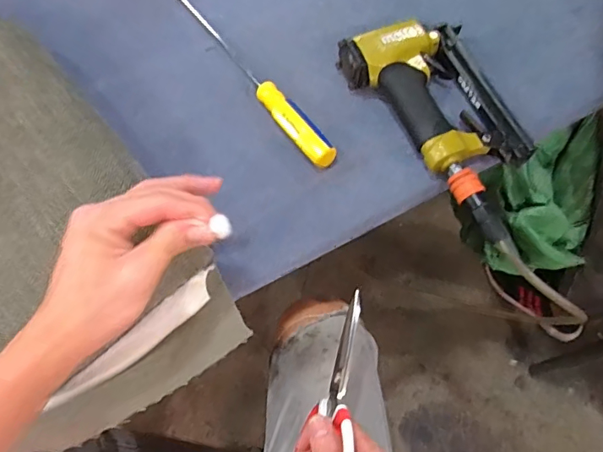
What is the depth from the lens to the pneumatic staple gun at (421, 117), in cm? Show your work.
Edges: (339, 43), (531, 153)
True size across the view ~ 23.2 cm
Apparent size = sqrt((531 - 339)**2 + (153 - 43)**2) = 221 px
Focal length ~ 500 px
Distance = focal length * true size / apparent size = 500 * 23.2 / 221 = 52.5 cm
